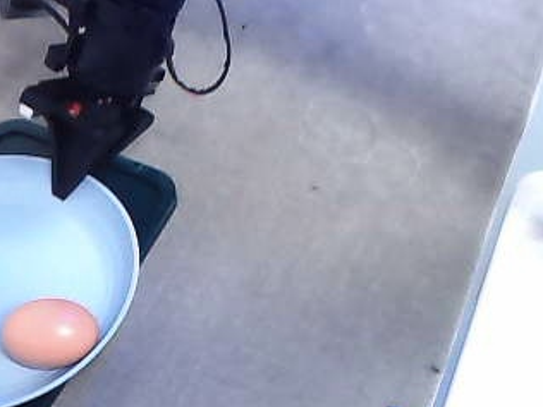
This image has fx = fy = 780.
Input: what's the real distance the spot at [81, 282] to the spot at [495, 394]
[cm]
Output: 28
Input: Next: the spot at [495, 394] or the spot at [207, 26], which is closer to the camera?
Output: spot at [495, 394]
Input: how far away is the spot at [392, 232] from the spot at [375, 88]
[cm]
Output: 15
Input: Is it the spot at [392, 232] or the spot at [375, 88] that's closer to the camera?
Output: spot at [392, 232]
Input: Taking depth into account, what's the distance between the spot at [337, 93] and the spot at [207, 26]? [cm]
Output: 14
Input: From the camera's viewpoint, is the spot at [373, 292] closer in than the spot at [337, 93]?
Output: yes
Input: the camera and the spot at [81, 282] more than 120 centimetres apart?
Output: no
